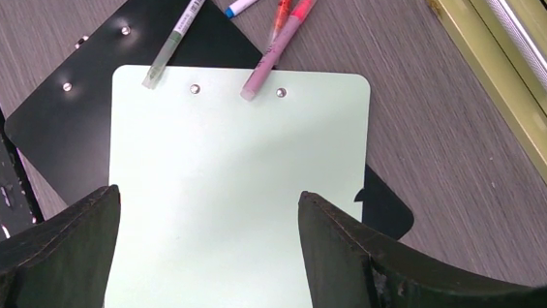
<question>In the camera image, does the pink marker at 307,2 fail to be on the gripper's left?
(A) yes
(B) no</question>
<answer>(A)</answer>
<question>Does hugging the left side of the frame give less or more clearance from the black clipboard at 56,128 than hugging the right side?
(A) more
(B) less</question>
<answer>(B)</answer>
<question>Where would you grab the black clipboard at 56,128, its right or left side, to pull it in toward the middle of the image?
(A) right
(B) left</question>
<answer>(A)</answer>
